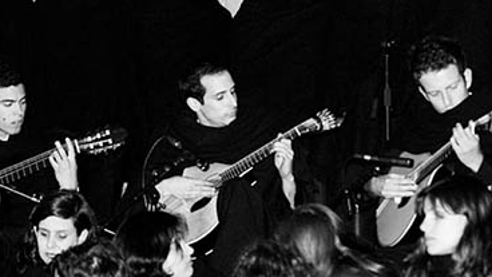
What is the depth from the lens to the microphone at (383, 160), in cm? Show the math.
Opposite edges: (352, 157), (412, 162)
True span across the view ≈ 25.7 cm
Apparent span = √((412 - 352)² + (162 - 157)²) = 60 px
Focal length ≈ 1490 px
Distance from the camera = focal length × true span / apparent span = 1490 × 25.7 / 60 = 638.2 cm
